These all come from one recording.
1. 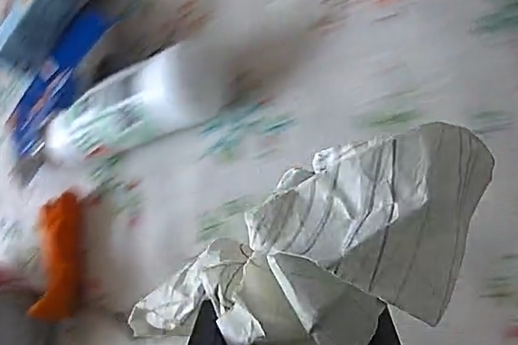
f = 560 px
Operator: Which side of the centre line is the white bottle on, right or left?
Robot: left
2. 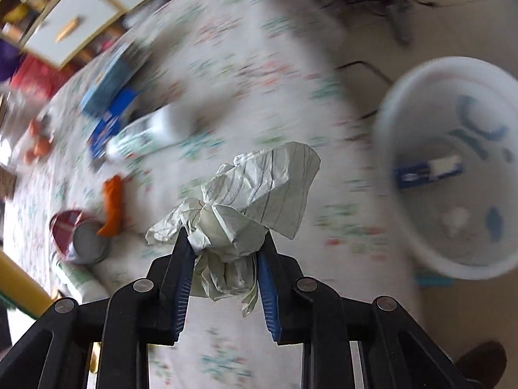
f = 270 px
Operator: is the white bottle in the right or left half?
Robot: left
